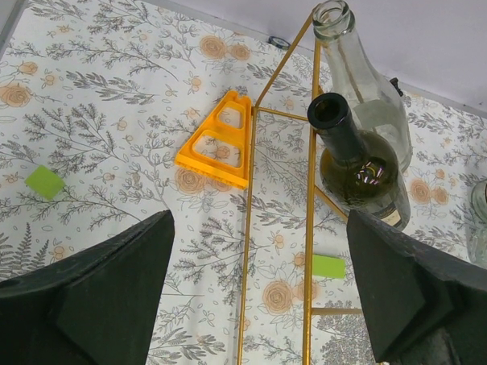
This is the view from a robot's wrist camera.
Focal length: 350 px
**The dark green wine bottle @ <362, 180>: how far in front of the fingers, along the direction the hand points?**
11.2 cm

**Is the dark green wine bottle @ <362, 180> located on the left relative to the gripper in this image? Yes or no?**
No

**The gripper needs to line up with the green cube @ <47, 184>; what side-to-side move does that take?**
22.8 cm left

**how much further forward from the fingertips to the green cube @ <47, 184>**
14.2 cm

